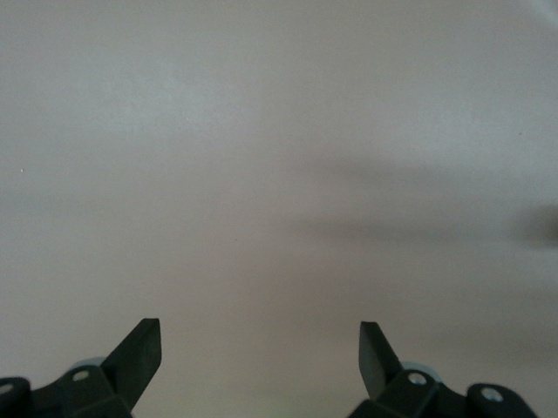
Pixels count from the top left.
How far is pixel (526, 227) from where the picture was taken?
0.597 m.

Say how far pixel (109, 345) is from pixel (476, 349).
0.700 m.

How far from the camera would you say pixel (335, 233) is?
0.589 m.

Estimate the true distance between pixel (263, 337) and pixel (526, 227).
0.514 m.

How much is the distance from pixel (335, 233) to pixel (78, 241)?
0.446 m.

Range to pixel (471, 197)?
0.582 m.

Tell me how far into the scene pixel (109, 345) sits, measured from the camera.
0.626 m.

